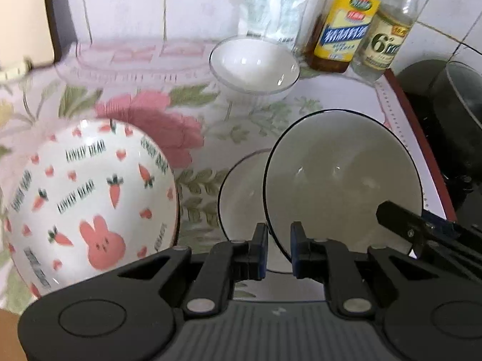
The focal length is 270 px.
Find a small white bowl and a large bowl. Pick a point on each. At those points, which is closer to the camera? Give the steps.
Small white bowl: at (251, 69), depth ≈ 36.9 cm
Large bowl: at (336, 164), depth ≈ 20.3 cm
Comparison: 20.3 < 36.9
Closer: large bowl
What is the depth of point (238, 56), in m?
0.357
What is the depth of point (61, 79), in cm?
31.6
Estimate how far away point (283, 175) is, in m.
0.182
